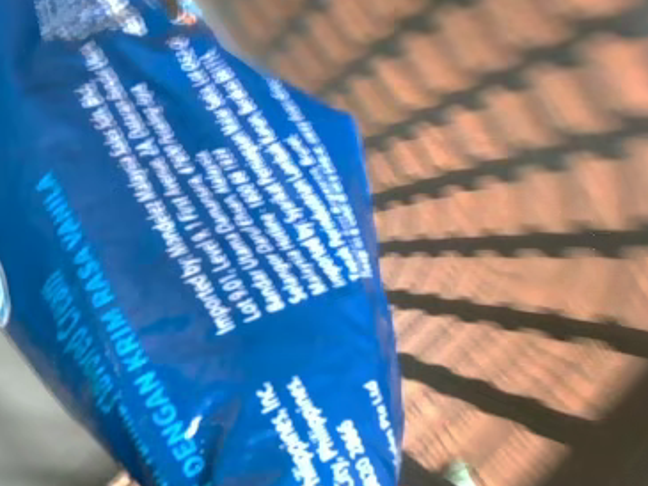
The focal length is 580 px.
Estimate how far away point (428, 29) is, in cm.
22.7
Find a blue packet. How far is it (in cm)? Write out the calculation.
Location: (148, 199)
Edge pixels: (48, 386), (357, 135)
Apparent span = √((357 − 48)² + (386 − 135)²) = 398 px
True span ≈ 5.6 cm
Distance from the camera = focal length × true span ÷ apparent span = 580 × 5.6 ÷ 398 = 8.2 cm
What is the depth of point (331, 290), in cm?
7.5
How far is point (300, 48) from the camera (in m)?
0.292
